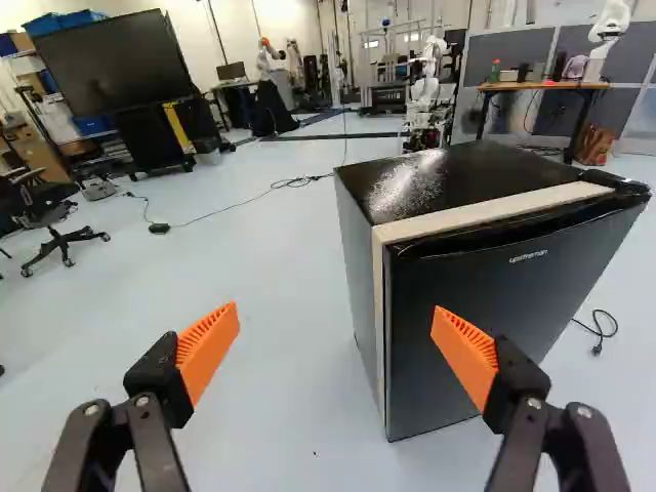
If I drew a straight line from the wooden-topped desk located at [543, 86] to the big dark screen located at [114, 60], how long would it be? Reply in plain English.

The direct distance between the wooden-topped desk located at [543, 86] and the big dark screen located at [114, 60] works out to 4.65 meters.

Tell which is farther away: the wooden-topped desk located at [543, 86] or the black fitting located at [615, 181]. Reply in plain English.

Of the wooden-topped desk located at [543, 86] and the black fitting located at [615, 181], the more remote from the camera is the wooden-topped desk.

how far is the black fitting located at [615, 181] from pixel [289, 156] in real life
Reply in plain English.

The black fitting located at [615, 181] lies at a distance from pixel [289, 156] of about 3.88 meters.

